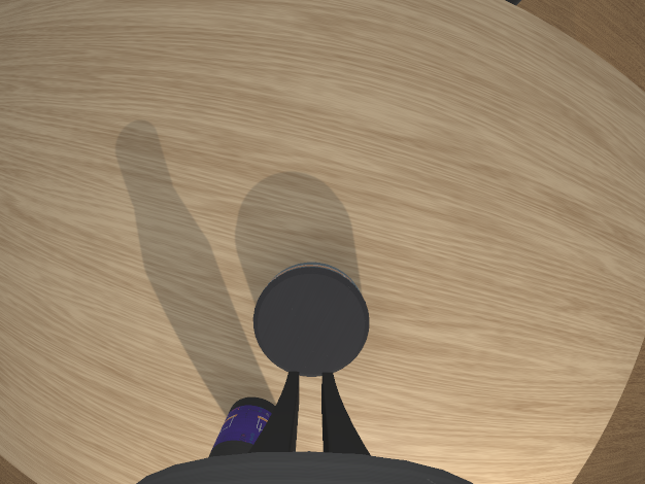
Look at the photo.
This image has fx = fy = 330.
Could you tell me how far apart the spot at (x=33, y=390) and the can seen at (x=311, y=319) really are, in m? 0.374m
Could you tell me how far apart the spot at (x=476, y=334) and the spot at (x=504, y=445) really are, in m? 0.153m
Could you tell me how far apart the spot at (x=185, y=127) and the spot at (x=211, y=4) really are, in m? 0.127m
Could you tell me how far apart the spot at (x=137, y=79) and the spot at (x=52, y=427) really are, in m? 0.423m
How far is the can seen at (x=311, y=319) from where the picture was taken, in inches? 9.1in
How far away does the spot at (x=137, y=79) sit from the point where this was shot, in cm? 25.1cm
